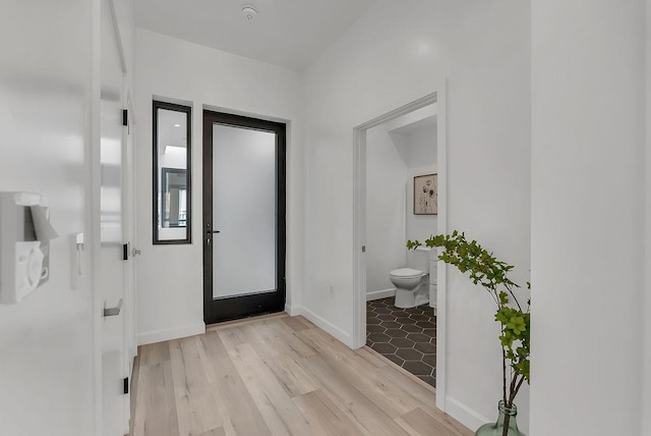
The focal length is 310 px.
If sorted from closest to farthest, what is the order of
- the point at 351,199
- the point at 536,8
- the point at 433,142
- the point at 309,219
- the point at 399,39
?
the point at 536,8, the point at 399,39, the point at 351,199, the point at 309,219, the point at 433,142

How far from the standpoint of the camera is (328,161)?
3223mm

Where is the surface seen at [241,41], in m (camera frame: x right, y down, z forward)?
(-0.84, -1.76, 3.06)

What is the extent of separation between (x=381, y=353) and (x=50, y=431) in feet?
8.17

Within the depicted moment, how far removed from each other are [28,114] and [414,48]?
2.24 metres

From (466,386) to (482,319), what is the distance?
437 mm

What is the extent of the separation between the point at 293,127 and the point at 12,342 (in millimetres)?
3474

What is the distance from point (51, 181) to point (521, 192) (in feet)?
5.85

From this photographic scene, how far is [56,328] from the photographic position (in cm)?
60

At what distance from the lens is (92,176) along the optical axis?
3.02 feet

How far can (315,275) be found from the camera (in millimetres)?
3467

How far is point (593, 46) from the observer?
0.81 metres

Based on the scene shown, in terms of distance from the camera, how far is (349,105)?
9.46 ft

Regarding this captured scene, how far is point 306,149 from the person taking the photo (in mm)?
3658

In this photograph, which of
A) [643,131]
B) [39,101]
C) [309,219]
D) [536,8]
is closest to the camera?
[39,101]

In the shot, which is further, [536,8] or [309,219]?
[309,219]

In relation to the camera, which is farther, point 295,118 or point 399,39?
point 295,118

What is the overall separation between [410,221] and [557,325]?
3891mm

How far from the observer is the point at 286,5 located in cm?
257

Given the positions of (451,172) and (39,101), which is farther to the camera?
(451,172)

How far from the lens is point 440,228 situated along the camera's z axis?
1.98m

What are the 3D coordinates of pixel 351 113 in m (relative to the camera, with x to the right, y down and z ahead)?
(0.24, -0.97, 2.86)

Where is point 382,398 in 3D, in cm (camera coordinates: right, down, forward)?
(38, 119, 204)
